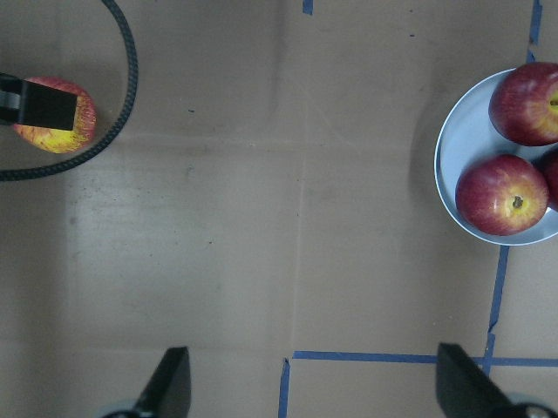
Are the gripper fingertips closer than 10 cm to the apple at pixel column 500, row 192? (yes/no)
No.

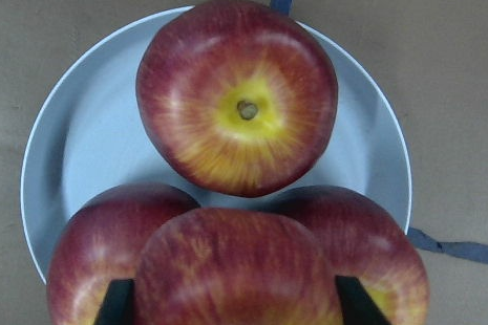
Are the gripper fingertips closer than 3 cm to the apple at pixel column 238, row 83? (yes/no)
No.

